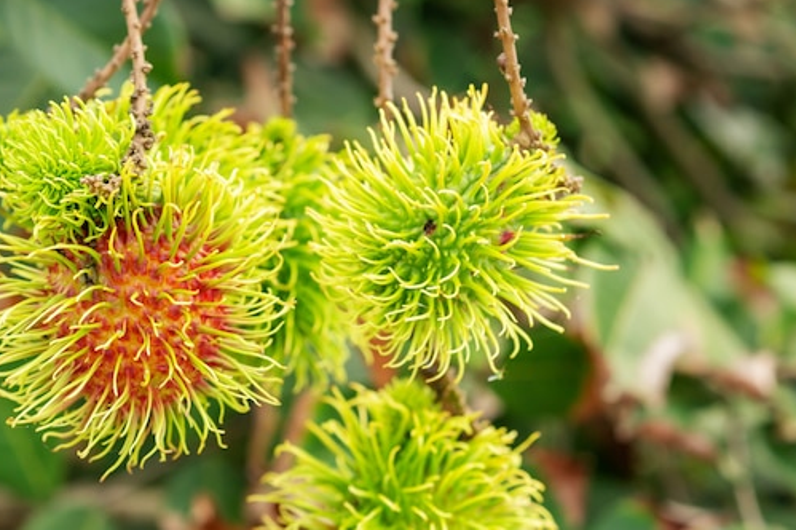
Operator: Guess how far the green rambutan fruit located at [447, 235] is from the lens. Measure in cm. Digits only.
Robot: 33.3
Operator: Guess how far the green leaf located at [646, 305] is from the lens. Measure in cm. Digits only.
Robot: 49.3
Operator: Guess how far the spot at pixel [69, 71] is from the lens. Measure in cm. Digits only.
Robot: 46.9
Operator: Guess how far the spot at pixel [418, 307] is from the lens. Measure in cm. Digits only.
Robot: 33.5
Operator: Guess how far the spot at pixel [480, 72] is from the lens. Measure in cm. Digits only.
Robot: 65.2
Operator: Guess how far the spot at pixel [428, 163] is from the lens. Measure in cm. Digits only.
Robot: 33.7
